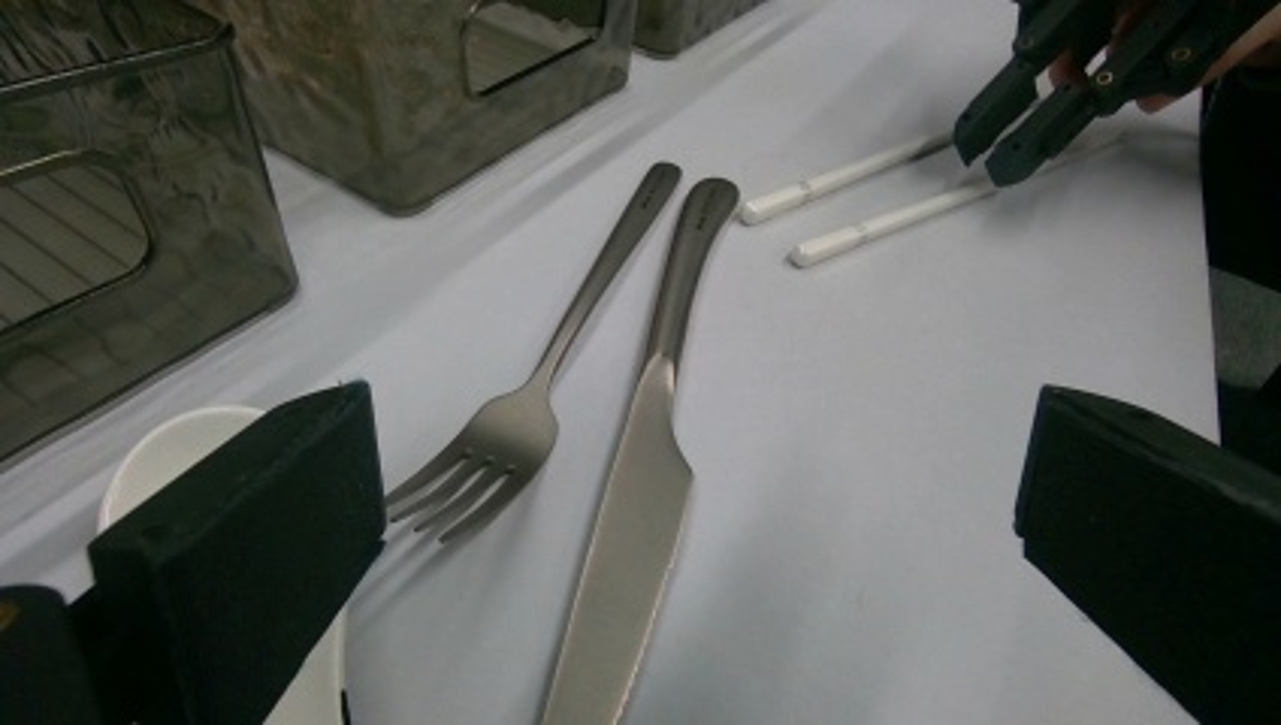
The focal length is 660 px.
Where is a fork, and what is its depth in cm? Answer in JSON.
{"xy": [490, 460], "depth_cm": 16.8}
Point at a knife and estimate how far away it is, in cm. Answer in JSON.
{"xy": [651, 475], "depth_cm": 17.0}
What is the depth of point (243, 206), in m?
0.17
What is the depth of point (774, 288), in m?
0.23
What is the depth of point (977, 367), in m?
0.22
